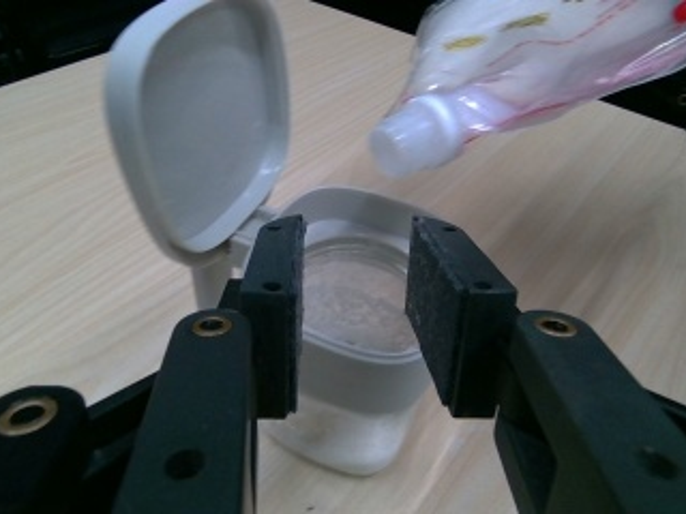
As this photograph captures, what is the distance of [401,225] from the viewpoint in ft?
0.630

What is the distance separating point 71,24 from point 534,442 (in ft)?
4.342

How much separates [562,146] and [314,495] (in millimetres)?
356

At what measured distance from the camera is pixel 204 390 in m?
0.060

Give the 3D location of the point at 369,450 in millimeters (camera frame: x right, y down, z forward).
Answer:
(12, 86, 206)

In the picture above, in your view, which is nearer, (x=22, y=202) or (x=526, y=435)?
(x=526, y=435)

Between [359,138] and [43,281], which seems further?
[359,138]

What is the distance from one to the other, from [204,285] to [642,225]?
1.036 ft

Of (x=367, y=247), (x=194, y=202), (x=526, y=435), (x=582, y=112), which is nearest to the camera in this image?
(x=526, y=435)

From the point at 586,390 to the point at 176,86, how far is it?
124 millimetres

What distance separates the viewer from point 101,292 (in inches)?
10.85

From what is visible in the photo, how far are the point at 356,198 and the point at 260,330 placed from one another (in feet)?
0.389

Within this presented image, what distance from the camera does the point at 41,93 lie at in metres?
0.434

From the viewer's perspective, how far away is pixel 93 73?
18.33 inches

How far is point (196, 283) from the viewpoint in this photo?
201 mm

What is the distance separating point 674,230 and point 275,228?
34.7 cm

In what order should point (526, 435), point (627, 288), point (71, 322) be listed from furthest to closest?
point (627, 288)
point (71, 322)
point (526, 435)

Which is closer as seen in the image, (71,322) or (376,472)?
(376,472)

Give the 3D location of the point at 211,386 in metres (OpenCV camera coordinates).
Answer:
(-0.018, 0.017, 0.061)

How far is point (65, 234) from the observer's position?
1.008ft

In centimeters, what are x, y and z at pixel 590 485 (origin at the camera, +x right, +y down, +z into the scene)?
(2.7, 2.5, 5.2)

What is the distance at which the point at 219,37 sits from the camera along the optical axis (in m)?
0.143

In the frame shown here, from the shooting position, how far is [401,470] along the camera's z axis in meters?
0.216
